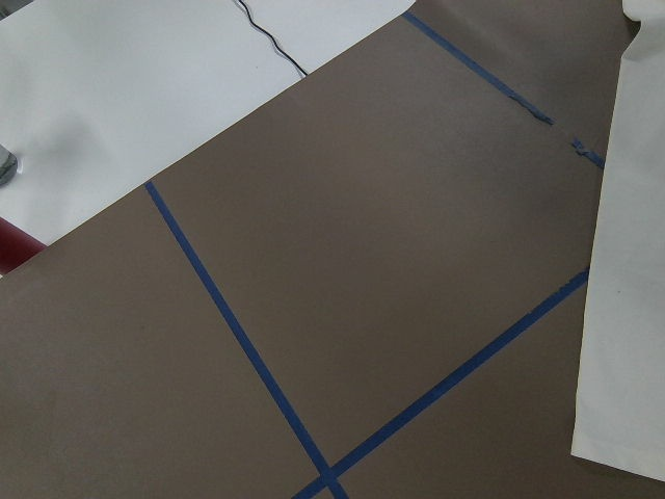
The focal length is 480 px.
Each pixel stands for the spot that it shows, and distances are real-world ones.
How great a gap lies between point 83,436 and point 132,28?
74.1 cm

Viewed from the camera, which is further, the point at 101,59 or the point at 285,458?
the point at 101,59

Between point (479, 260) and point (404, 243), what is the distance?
76 millimetres

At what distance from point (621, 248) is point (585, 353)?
4.37 inches

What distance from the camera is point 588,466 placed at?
38.7 centimetres

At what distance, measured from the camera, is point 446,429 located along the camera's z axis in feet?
1.367

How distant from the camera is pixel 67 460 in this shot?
0.461 m

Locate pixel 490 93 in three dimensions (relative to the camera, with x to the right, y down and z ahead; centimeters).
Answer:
(18.3, -18.5, 56.0)

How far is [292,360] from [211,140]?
299mm

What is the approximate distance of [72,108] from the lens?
82.8 centimetres

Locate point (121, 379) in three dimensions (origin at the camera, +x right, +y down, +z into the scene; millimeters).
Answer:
(-213, 129, 486)

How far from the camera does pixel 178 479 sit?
17.17 inches

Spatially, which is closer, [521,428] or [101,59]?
[521,428]

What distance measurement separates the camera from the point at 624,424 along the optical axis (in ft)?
1.293

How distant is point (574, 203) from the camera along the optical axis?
485 millimetres

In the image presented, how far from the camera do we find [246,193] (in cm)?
55.8

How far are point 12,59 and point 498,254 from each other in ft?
3.152

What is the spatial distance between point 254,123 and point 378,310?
291 millimetres

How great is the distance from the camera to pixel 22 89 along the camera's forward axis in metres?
0.872

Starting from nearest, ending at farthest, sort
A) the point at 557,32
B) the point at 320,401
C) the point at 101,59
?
the point at 320,401 < the point at 557,32 < the point at 101,59

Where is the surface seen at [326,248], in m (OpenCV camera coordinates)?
(-0.007, -0.003, 0.510)

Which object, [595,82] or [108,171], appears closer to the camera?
[595,82]

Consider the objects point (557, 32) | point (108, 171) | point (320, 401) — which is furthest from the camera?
point (108, 171)
